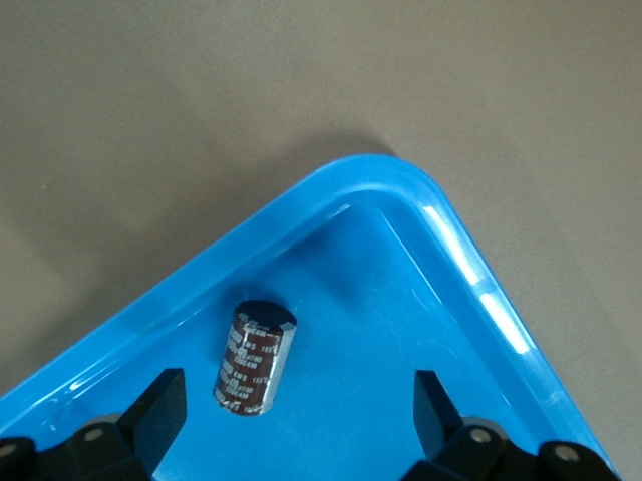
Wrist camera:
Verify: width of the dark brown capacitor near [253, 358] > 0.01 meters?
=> yes
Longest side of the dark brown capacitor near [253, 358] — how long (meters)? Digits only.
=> 0.05
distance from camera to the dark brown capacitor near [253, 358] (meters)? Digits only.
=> 0.17
